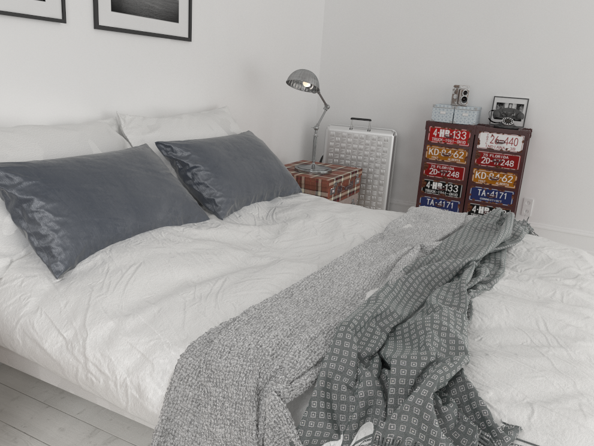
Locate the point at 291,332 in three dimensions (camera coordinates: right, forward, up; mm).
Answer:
(-14, 1389, -285)

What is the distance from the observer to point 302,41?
172 inches

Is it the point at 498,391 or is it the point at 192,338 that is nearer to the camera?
the point at 498,391

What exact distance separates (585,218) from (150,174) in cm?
338

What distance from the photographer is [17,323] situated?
62.7 inches

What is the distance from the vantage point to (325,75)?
15.6ft

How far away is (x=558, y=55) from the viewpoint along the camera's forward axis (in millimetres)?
3907

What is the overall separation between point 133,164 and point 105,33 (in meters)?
0.82

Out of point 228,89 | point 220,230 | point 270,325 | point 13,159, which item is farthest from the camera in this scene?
point 228,89

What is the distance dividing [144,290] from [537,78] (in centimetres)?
350

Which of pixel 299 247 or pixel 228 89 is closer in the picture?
pixel 299 247

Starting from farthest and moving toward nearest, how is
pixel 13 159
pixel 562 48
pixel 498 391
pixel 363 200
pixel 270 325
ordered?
pixel 363 200, pixel 562 48, pixel 13 159, pixel 270 325, pixel 498 391

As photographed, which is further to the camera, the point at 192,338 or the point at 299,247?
the point at 299,247

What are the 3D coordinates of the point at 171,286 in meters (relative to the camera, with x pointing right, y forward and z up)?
(-0.41, 1.74, -0.21)

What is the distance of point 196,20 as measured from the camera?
10.2 ft

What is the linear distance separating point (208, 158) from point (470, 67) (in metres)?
2.60

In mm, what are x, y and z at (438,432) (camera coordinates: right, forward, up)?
(284, 1069, -420)

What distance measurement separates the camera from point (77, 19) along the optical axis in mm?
2383

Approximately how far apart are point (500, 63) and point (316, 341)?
11.5ft

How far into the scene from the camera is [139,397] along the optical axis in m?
1.41

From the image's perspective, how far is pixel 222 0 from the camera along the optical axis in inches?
130

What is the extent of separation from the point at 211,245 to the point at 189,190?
1.88 ft

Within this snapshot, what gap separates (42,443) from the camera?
68.7 inches
